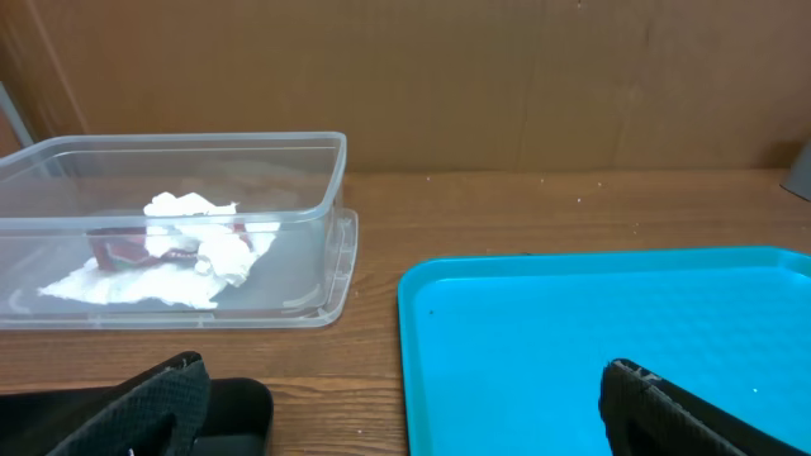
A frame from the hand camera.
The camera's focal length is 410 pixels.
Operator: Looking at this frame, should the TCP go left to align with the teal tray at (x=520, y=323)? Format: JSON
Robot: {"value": false}
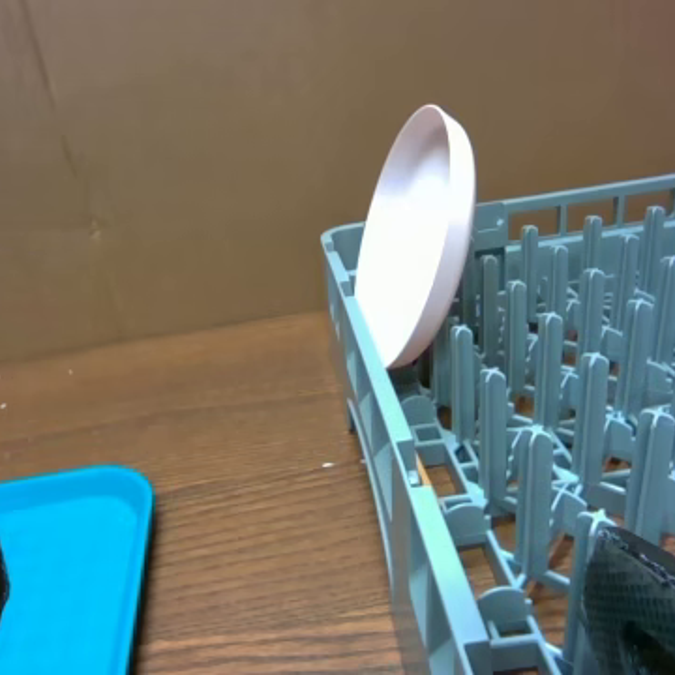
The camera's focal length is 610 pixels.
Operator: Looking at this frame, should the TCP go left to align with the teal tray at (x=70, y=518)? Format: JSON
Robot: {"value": true}
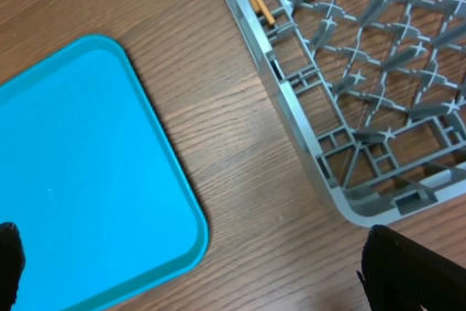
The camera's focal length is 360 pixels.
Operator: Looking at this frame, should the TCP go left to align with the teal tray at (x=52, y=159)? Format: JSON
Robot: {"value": true}
